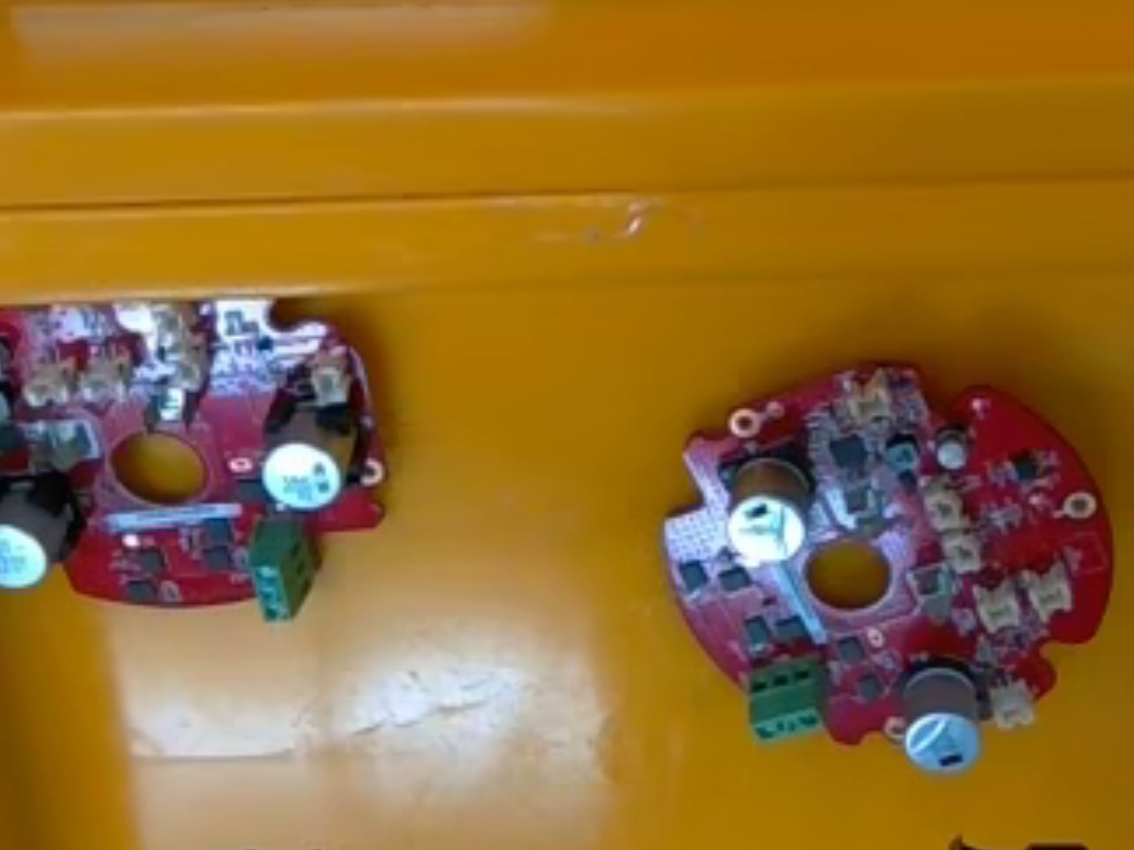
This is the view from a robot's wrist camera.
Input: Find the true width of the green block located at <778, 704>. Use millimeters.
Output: roughly 16 mm
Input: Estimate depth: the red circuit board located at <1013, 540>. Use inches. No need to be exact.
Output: roughly 11 in
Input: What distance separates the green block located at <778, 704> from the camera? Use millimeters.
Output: roughly 294 mm
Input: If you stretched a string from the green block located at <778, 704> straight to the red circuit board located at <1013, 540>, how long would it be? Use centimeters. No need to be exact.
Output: roughly 6 cm
